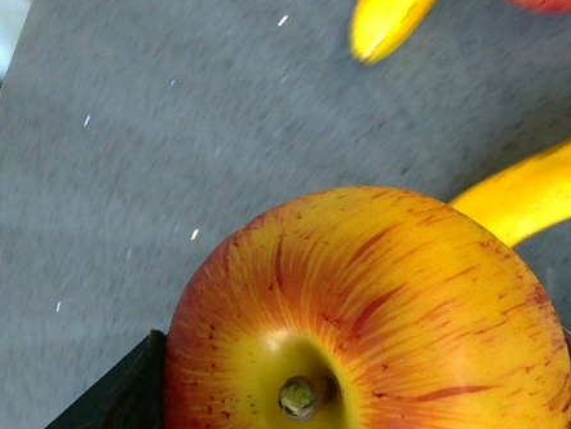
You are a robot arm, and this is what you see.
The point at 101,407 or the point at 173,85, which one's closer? The point at 101,407 is closer to the camera.
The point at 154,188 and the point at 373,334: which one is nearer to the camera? the point at 373,334
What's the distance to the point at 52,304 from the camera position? Depth: 39.6 centimetres.
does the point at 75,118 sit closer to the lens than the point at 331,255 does No.
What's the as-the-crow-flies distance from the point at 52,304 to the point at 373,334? They're about 37.9 centimetres apart.
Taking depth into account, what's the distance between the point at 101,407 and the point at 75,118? Somewhere around 38.6 centimetres.
